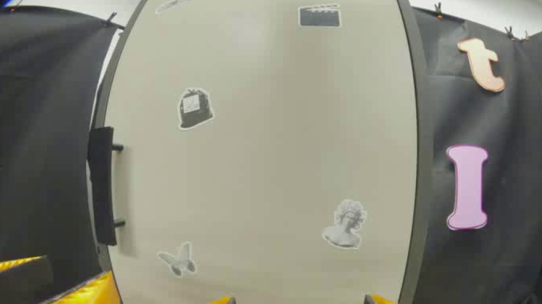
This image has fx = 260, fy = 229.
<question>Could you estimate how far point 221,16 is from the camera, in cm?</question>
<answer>26.8</answer>
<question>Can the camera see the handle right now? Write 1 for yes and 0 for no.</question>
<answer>1</answer>
